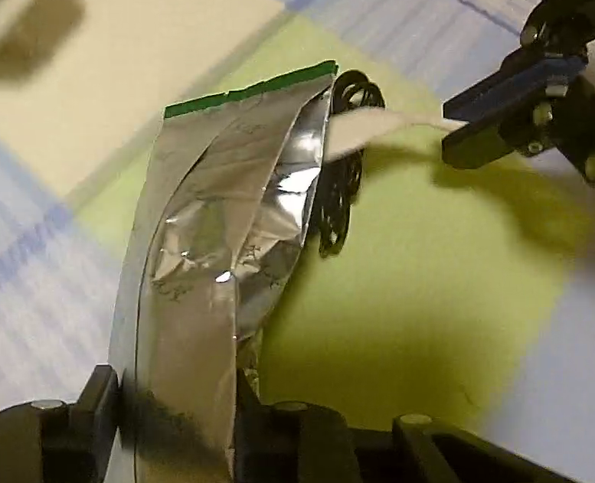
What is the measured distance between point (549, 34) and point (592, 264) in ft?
0.347

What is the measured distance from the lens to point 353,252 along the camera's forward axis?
8.50 inches

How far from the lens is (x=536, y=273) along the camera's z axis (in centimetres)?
21.9

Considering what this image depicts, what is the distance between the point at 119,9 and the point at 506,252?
0.213 metres

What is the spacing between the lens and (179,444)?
0.344ft

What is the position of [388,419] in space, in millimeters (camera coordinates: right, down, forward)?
(33, 61, 190)

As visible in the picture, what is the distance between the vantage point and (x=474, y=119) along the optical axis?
187mm

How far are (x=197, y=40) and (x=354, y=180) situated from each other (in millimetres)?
102

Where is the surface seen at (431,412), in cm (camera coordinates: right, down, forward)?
(4.9, 5.9, 19.2)

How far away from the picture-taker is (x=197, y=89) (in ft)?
0.793

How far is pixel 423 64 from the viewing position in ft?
0.855

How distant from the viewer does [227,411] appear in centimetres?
10.4

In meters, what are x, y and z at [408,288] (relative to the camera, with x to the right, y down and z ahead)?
(0.042, 0.017, 0.212)

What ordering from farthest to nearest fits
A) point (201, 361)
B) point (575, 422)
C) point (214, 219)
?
point (575, 422)
point (214, 219)
point (201, 361)

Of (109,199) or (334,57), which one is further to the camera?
(334,57)

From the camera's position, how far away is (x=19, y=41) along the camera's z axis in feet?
0.807

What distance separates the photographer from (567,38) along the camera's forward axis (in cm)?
15.9

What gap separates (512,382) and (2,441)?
0.177m

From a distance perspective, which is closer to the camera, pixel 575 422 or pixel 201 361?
pixel 201 361

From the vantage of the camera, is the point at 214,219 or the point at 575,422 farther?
the point at 575,422

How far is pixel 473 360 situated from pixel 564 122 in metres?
0.093

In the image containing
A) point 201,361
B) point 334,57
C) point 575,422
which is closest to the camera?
point 201,361

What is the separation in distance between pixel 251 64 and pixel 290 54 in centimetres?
1.9
